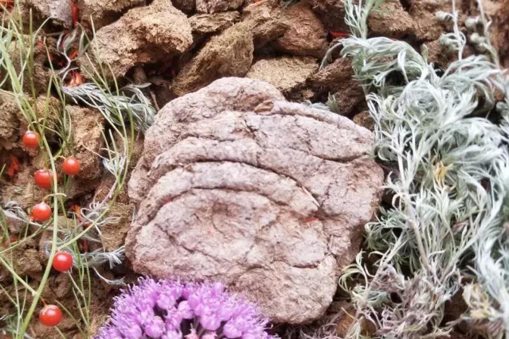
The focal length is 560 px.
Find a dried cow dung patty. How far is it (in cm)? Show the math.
Position in the image: (253, 196)
Edges: (137, 166), (364, 222)
Apparent size = √((364 - 137)² + (222 - 166)²) = 234 px
Physical size ≈ 7.4 cm
Distance = focal length × physical size / apparent size = 560 × 7.4 / 234 = 17.7 cm
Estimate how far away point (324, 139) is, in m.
0.179
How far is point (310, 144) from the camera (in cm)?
17.8
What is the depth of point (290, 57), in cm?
20.1
